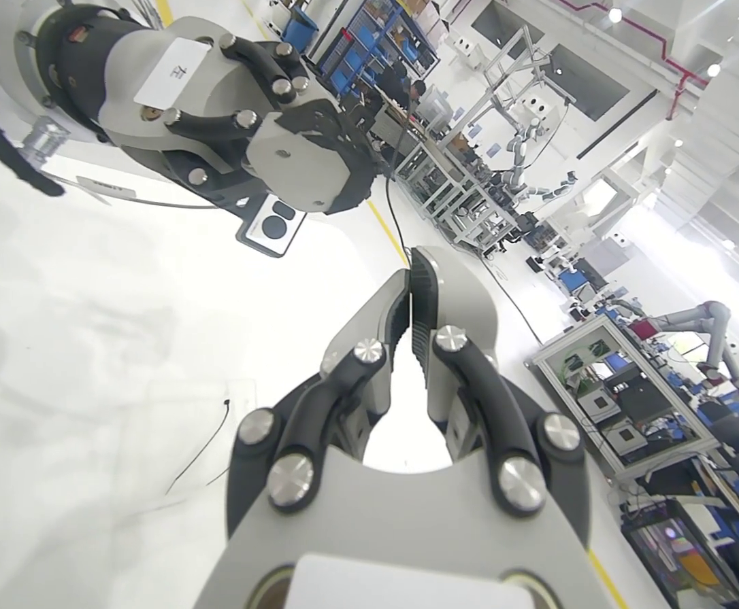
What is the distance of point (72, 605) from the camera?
0.241 m

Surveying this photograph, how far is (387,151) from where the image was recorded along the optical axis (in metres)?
4.086

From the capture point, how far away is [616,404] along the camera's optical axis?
2827mm

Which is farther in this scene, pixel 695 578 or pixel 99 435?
pixel 695 578

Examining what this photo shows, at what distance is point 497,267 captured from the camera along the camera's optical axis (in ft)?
15.289

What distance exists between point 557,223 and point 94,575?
6.813 meters

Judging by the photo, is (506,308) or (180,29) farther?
(506,308)

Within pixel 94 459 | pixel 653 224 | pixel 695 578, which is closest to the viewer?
pixel 94 459

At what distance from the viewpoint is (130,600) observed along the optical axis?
258 millimetres

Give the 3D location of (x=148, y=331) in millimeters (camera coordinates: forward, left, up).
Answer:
(361, 228, -23)

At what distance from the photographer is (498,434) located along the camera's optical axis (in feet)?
0.215

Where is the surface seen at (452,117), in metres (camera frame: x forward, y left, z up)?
(4.009, -1.223, 2.774)

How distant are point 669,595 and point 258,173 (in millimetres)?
3694

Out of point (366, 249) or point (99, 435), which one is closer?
point (99, 435)

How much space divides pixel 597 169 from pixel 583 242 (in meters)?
1.370

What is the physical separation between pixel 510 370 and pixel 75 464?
3.090 meters

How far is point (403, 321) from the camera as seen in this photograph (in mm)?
112

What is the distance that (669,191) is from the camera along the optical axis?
4.705 metres

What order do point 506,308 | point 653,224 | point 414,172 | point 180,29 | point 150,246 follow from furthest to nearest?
point 653,224, point 414,172, point 506,308, point 150,246, point 180,29

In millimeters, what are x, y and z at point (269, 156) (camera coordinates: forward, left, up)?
(123, 40, 61)

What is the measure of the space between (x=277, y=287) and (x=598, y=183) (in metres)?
6.805

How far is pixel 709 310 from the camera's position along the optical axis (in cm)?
248.4

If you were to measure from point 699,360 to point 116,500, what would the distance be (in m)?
4.309
